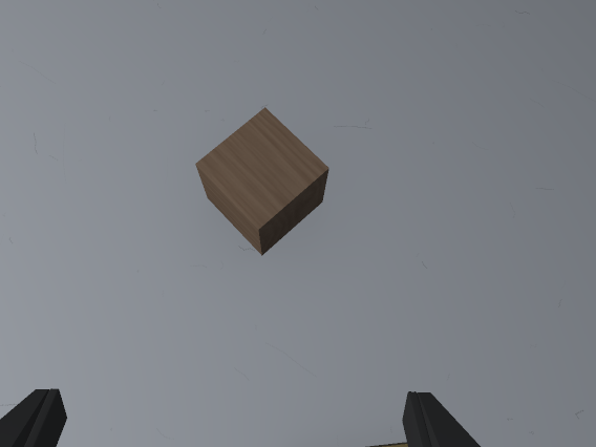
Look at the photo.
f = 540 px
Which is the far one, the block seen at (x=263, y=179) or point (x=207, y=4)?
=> That's point (x=207, y=4).
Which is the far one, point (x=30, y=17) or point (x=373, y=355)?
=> That's point (x=30, y=17).
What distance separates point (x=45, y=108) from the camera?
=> Point (x=45, y=108) sits about 0.278m away.
